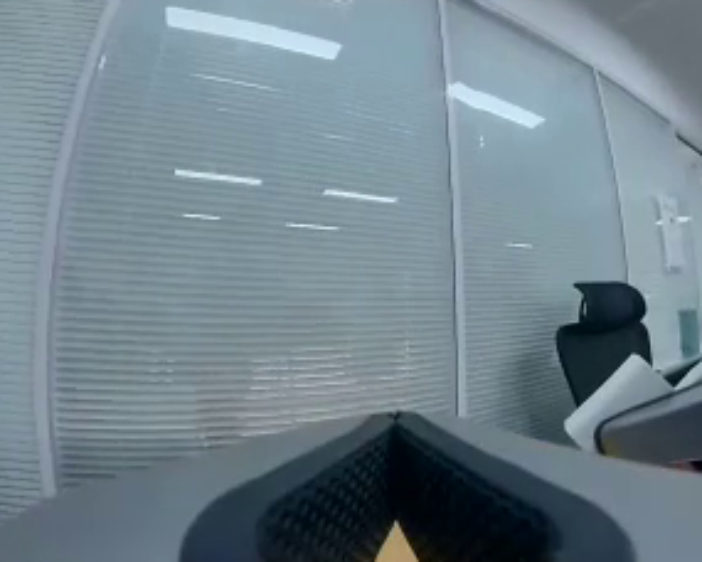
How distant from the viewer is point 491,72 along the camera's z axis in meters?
1.259

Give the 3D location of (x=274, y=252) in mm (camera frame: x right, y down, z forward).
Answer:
(-191, -69, 921)

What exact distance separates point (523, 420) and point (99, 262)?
4.392ft

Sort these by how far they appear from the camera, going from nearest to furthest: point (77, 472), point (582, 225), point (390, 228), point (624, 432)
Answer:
1. point (624, 432)
2. point (77, 472)
3. point (390, 228)
4. point (582, 225)

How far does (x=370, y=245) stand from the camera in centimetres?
102.0

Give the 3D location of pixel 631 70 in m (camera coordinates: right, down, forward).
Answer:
(1.876, -1.387, 1.830)

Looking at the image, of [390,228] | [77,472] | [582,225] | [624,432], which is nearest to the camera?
[624,432]

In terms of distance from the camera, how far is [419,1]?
3.786ft

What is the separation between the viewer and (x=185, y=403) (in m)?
0.826

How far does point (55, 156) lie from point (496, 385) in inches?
54.73

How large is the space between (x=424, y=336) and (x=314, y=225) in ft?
1.475

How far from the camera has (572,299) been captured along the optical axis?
1333mm

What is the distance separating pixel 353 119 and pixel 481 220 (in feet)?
1.750

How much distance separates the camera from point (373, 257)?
1019mm

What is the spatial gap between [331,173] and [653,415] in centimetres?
94.6

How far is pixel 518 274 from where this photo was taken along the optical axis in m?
1.219

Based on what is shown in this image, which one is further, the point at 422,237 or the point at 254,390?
the point at 422,237

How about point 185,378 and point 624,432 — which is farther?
point 185,378

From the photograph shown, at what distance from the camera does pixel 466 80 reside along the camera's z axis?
120.0 centimetres

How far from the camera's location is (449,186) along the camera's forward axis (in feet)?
3.717

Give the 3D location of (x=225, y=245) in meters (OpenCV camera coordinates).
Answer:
(-0.303, -0.082, 0.877)

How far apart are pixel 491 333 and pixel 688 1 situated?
2.889 meters

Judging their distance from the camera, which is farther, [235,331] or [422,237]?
[422,237]
